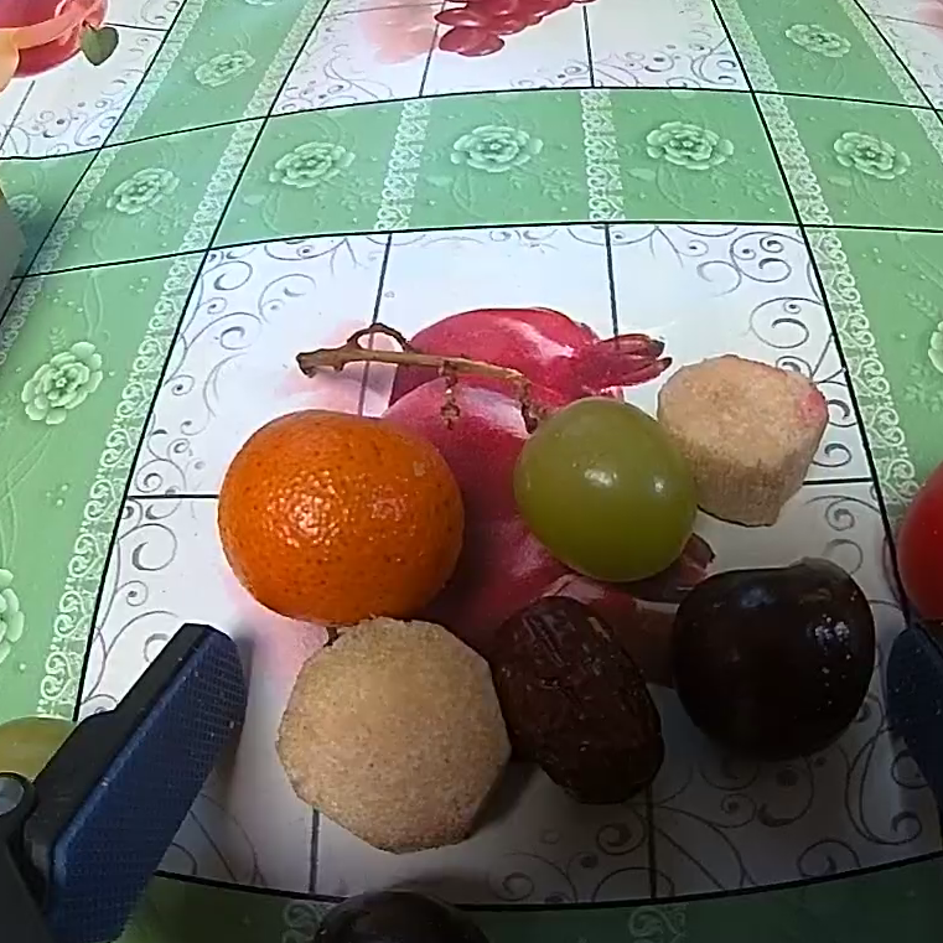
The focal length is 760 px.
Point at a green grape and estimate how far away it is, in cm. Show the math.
Position in the image: (604, 487)
Edges: (547, 417), (666, 566)
Span in the image = sqrt((666 - 547)^2 + (566 - 417)^2) = 191 px
Actual span ≈ 2.8 cm
Depth = focal length * actual span / span in the image = 760 * 2.8 / 191 = 11.1 cm
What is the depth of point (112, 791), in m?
0.07
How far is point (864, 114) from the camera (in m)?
0.20
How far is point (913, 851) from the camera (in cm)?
9.2
